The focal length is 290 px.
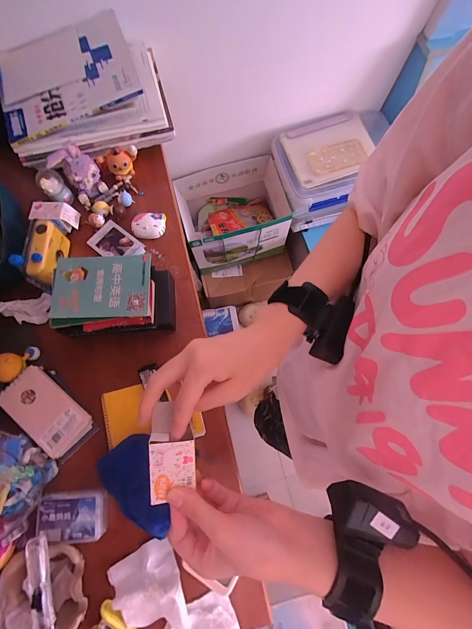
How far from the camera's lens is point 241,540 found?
0.221 meters

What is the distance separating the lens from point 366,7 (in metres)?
0.603

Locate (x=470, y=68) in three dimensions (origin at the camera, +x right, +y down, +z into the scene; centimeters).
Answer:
(13.9, -14.6, 17.6)

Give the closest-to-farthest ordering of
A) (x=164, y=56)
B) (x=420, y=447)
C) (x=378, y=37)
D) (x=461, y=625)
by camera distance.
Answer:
(x=420, y=447) → (x=461, y=625) → (x=164, y=56) → (x=378, y=37)

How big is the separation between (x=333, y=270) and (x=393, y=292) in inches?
5.02

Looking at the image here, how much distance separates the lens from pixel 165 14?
50.8cm

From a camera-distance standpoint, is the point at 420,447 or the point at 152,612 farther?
the point at 152,612

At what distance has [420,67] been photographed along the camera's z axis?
0.842 meters

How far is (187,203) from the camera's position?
112.2cm

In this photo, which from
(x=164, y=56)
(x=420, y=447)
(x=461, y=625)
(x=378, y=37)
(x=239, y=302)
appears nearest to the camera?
(x=420, y=447)

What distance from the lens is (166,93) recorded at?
736 millimetres

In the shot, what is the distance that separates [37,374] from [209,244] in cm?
64.6

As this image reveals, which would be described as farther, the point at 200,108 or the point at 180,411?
the point at 200,108

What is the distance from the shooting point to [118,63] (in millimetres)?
537

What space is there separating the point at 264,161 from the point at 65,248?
76.1 cm

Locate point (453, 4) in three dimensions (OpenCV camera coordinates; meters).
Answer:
(0.480, -0.685, 0.657)

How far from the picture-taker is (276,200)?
110.2 cm

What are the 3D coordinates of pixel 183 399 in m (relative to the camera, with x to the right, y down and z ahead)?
(-0.044, 0.071, 0.240)

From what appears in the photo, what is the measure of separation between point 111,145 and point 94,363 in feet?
1.410

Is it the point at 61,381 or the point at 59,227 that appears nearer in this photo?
the point at 61,381

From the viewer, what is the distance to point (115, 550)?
428 millimetres

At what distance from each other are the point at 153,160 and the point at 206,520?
24.96 inches

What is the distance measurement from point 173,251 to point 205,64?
0.413m
